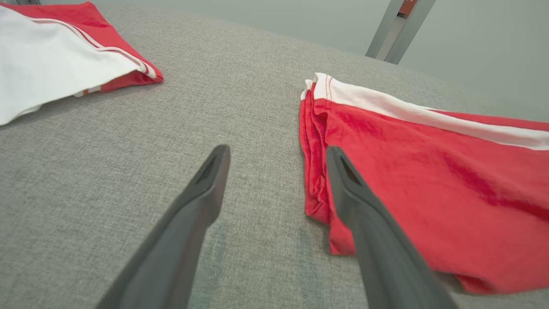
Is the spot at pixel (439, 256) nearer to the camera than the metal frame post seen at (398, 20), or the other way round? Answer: The spot at pixel (439, 256), by the look of it.
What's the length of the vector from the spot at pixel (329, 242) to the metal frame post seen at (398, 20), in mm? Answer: approx 663 mm
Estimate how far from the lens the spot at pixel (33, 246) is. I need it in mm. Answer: Estimated at 116 mm.
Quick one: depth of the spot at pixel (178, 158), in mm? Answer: 162 mm.
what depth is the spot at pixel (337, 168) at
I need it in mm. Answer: The depth is 90 mm.
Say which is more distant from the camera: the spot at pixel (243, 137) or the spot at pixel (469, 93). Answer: The spot at pixel (469, 93) is the farther one.
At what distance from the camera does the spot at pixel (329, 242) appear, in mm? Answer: Maybe 145 mm.
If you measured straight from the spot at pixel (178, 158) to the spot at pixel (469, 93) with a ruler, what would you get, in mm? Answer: Somewhere around 399 mm.
